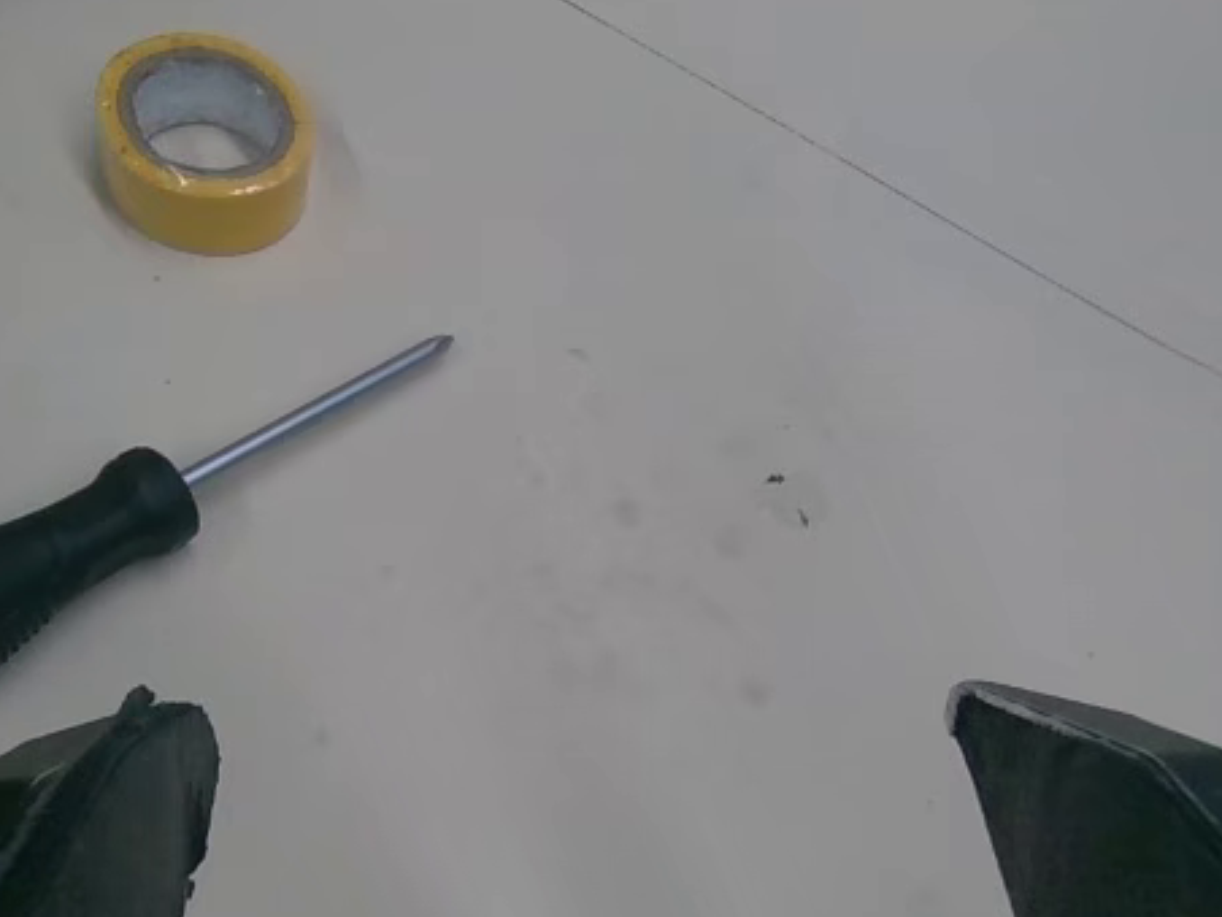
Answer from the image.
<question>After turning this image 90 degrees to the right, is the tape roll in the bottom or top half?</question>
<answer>Top.</answer>
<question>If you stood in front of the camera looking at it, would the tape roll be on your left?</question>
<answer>No.</answer>
